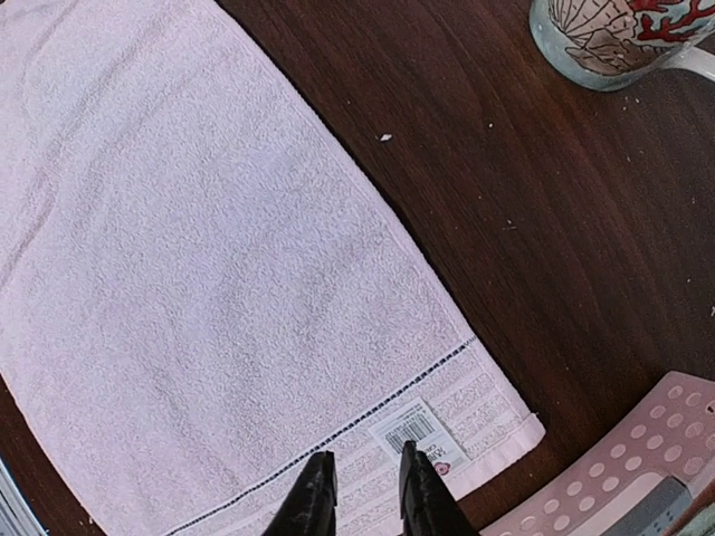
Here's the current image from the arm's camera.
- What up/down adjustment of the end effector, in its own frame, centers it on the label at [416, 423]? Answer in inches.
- 2.2 in down
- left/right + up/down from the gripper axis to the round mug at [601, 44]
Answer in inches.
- 4.2 in to the right, 5.0 in up
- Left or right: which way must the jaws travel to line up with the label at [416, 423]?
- right
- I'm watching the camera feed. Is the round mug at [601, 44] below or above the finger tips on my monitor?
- above
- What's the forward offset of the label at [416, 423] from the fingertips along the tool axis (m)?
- about 0.067 m
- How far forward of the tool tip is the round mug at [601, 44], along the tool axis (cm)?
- about 9.5 cm
